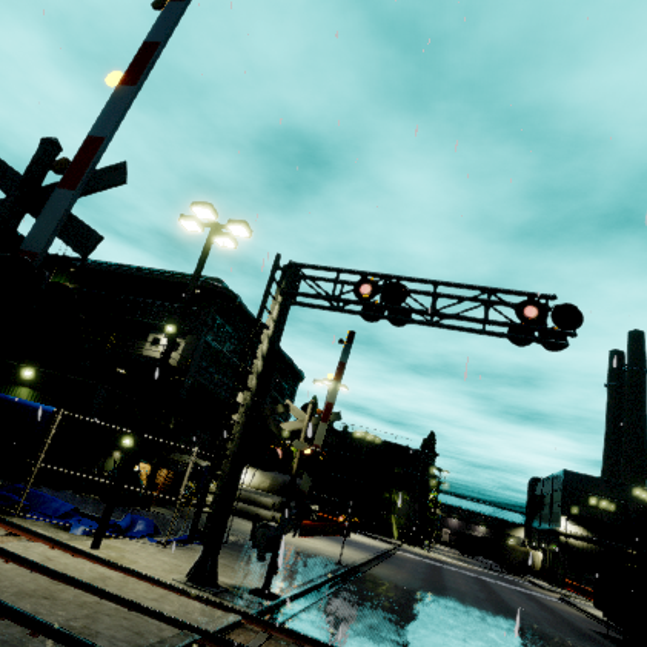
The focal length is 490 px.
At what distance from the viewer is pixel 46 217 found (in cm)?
420

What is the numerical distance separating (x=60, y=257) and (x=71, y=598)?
1432 inches

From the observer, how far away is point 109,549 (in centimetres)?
1335

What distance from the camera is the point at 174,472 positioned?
97.2 feet

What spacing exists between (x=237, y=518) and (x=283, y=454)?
23.4 metres

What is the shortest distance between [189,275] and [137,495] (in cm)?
1658

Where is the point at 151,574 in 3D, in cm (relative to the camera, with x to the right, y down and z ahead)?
(-417, 596, 1208)

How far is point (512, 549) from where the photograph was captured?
7075 centimetres

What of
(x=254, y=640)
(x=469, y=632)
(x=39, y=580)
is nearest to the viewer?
(x=39, y=580)

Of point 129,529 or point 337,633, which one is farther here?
point 129,529

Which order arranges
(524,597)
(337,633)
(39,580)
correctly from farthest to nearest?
(524,597) > (337,633) > (39,580)

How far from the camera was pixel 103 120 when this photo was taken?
4.53 meters

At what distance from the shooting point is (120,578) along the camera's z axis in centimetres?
1090

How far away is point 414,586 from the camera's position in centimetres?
2704

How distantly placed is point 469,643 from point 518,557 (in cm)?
6279

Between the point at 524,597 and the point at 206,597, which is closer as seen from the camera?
the point at 206,597

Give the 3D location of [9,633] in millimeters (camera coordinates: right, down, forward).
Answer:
(-4209, 4116, 6694)

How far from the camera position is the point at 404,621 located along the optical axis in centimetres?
1697

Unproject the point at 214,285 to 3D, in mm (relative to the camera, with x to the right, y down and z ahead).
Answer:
(-7628, -2762, 33528)

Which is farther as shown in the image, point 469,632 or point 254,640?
point 469,632

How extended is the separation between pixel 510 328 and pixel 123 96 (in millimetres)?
10732

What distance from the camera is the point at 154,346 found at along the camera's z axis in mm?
34168

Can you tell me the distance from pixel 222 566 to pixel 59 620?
8.51 meters
